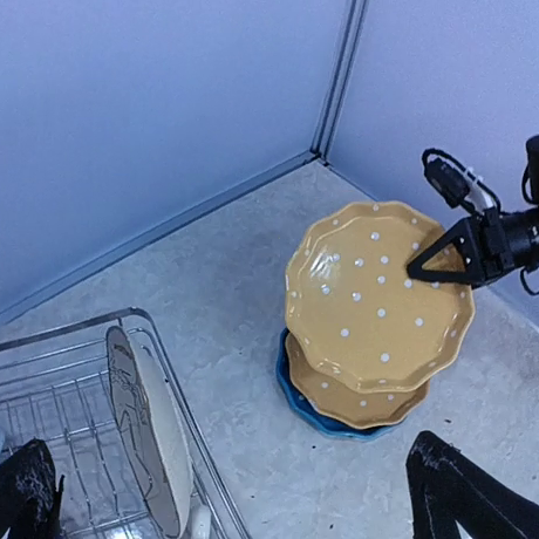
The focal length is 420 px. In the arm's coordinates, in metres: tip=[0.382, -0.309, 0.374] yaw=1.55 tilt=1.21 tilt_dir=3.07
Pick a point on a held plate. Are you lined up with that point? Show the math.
Held plate: pixel (382, 299)
Spot straight below the gripper: below the image
Gap right in the image ≈ 0.181 m
Gap up in the image ≈ 0.209 m
Image right, in the arm's axes = (cos(yaw), sin(yaw)) = (cos(1.55), sin(1.55)) = (0.021, 1.000)
Image up, in the arm's axes = (-sin(yaw), cos(yaw)) = (-1.000, 0.021)
Move = gap right × image right + gap up × image up = 0.181 × (0.021, 1.000) + 0.209 × (-1.000, 0.021) = (-0.205, 0.185) m
New position = tip + move = (0.382, -0.309) + (-0.205, 0.185) = (0.177, -0.124) m
Length of the move = √((-0.205)² + 0.185²) = 0.276 m
Lined up (within 0.02 m)? 0.276 ≥ 0.02, so no
